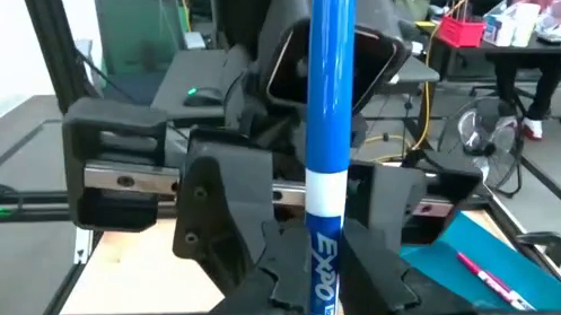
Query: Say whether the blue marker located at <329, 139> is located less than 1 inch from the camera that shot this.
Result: no
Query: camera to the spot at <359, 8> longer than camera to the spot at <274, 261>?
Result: yes
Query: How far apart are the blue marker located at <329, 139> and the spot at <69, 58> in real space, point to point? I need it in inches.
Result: about 21.9 inches
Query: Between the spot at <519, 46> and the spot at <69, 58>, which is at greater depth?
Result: the spot at <519, 46>
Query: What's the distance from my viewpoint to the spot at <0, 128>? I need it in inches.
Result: about 115.2 inches
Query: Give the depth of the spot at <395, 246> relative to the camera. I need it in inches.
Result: about 5.5 inches
